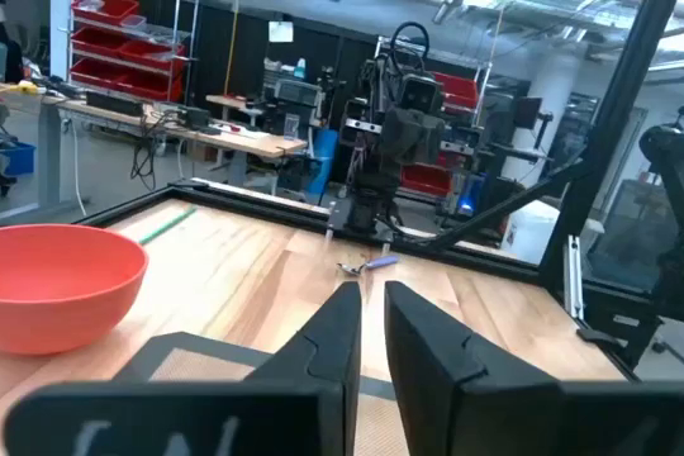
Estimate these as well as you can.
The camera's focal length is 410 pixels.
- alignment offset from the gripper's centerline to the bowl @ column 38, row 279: left by 30 centimetres, down by 12 centimetres
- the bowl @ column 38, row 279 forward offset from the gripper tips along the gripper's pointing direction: 25 centimetres
